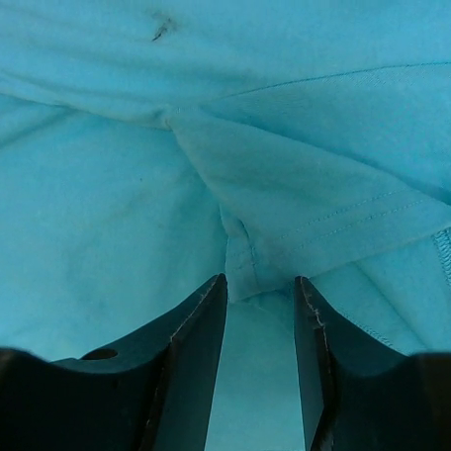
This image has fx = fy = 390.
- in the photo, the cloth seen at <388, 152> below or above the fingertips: above
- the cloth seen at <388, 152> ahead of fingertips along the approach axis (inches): 1.5
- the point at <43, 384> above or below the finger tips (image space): below
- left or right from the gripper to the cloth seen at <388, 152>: right
